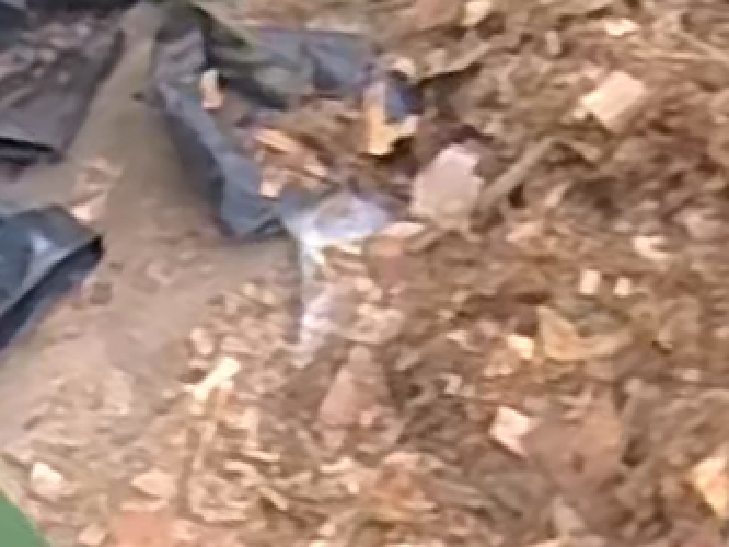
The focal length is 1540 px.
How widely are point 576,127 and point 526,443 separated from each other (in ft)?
0.69

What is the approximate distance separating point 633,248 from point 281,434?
21.3 cm

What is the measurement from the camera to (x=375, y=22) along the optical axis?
43.20 inches

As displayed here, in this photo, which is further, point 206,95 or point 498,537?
point 206,95

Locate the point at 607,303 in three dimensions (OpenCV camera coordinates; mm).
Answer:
(123, 14, 795)

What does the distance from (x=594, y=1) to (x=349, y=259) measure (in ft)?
0.74

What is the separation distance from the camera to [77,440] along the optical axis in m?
0.85

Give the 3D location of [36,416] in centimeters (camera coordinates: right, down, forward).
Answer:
(-18.5, 8.0, 86.1)

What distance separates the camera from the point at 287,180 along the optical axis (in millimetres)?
891

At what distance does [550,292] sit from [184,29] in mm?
296

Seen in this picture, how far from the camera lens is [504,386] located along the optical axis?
0.79 m

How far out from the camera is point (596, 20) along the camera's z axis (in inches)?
36.69

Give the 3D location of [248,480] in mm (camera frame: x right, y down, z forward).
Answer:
(-62, 109, 825)

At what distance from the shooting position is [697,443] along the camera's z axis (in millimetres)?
691

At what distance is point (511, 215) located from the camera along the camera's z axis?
90.3cm

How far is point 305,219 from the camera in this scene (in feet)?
2.97

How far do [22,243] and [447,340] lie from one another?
10.23 inches

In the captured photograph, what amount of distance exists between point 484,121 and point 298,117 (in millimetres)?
117

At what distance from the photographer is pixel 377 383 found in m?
0.85

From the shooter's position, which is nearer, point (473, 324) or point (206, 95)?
point (473, 324)
